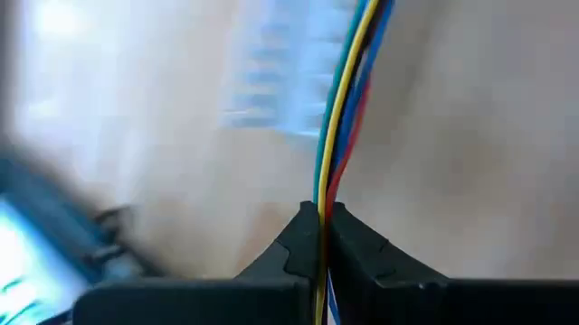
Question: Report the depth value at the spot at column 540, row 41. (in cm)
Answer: Close to 13.4 cm.

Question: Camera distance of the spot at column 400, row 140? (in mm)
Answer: The depth is 168 mm.

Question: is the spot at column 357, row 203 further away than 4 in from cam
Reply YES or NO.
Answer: YES.

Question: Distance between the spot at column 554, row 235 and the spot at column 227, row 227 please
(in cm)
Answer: About 20.6 cm, straight-line.

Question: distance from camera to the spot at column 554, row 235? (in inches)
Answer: About 5.5 in from the camera.

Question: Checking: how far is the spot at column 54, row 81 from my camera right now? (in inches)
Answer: Estimated at 13.6 in.

